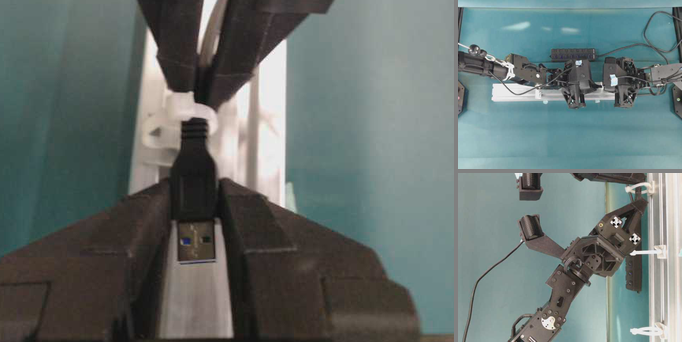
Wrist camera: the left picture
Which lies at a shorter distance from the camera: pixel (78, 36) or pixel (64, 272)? Pixel (64, 272).
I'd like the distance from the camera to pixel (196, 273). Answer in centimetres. ~18.5 centimetres.
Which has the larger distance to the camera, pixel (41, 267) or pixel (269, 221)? Pixel (269, 221).
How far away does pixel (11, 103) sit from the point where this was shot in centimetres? ~22.3 centimetres.
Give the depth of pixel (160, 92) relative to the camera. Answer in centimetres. ~19.6 centimetres.
